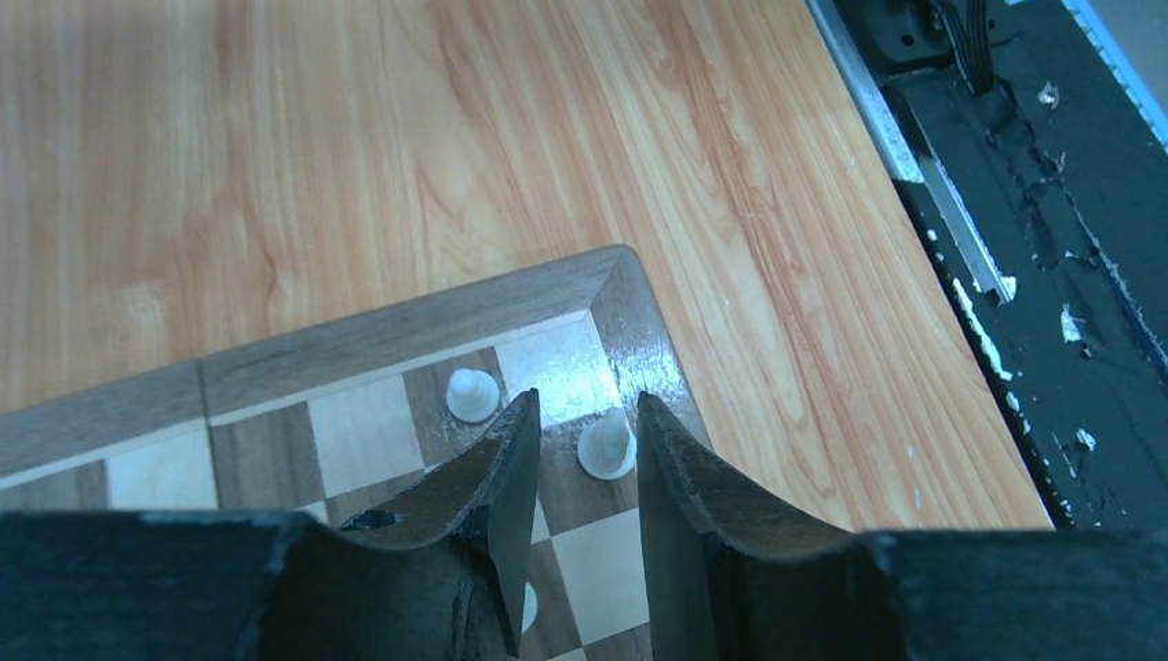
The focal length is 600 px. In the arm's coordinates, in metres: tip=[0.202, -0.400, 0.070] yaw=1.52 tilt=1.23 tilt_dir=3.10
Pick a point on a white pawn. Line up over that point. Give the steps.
White pawn: pixel (606, 446)
Spot straight below the gripper: (590, 431)
Gap right in the picture ≈ 0.005 m
Gap up in the picture ≈ -0.005 m
Picture right, in the arm's axes = (cos(yaw), sin(yaw)) = (cos(1.52), sin(1.52)) = (0.051, 0.999)
Picture up, in the arm's axes = (-sin(yaw), cos(yaw)) = (-0.999, 0.051)
Move = gap right · picture right + gap up · picture up = 0.005 · (0.051, 0.999) + (-0.005) · (-0.999, 0.051) = (0.005, 0.005) m
Target = tip + move = (0.202, -0.400) + (0.005, 0.005) = (0.207, -0.395) m
Distance to move = √(0.005² + 0.005²) = 0.007 m
Lined up before the move (within 0.02 m)? 0.007 < 0.02, so yes
